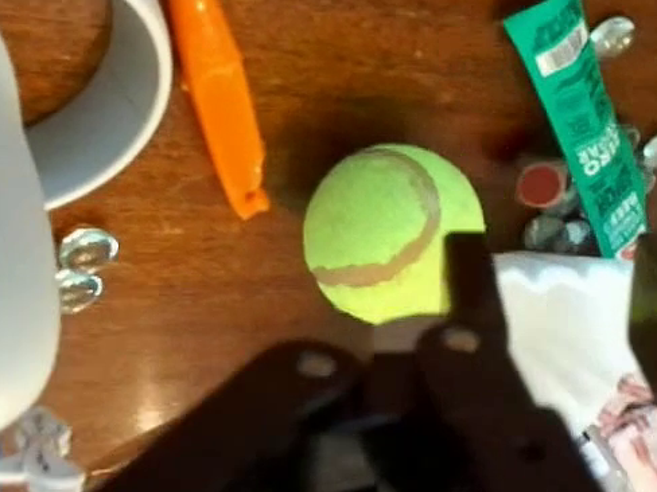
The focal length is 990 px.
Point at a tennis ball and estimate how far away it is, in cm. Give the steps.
Location: (388, 229)
Edge pixels: (348, 316), (428, 150)
Apparent size = √((428 − 348)² + (316 − 150)²) = 184 px
True size ≈ 6.2 cm
Distance = focal length × true size ÷ apparent size = 990 × 6.2 ÷ 184 = 33.4 cm
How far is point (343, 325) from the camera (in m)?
0.441
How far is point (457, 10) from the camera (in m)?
0.332
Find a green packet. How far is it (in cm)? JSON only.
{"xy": [583, 106], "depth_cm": 36.6}
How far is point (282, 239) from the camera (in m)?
0.380
